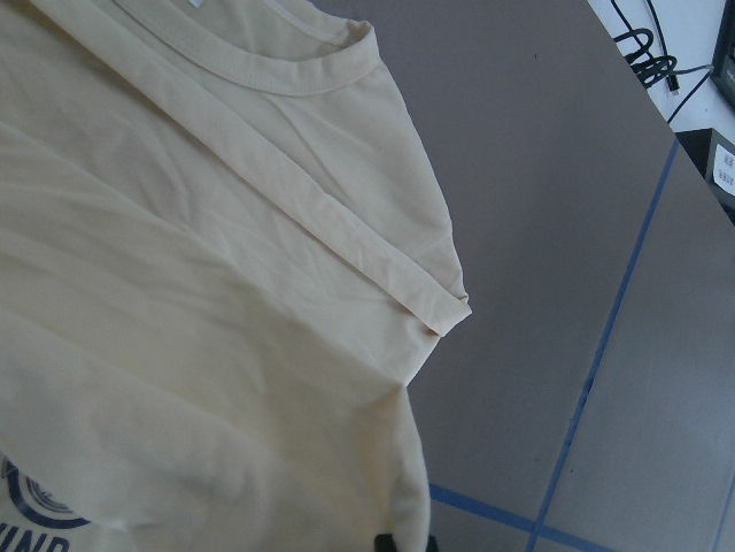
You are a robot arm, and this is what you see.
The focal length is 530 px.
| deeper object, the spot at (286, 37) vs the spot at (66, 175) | the spot at (286, 37) |
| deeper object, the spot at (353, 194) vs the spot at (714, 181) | the spot at (714, 181) |
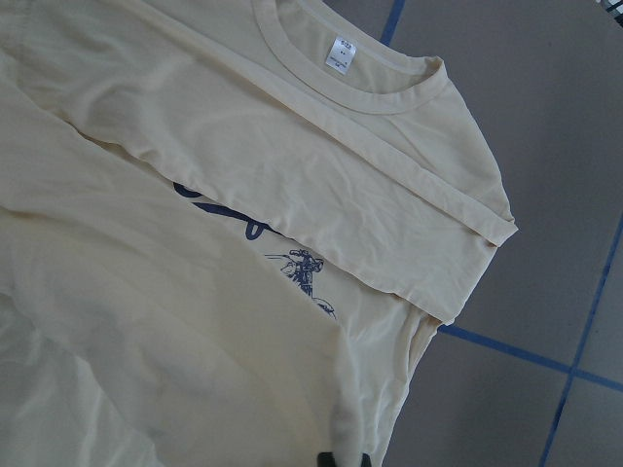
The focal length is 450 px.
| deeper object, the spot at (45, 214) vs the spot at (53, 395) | the spot at (53, 395) |
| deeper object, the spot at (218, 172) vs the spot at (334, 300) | the spot at (334, 300) |
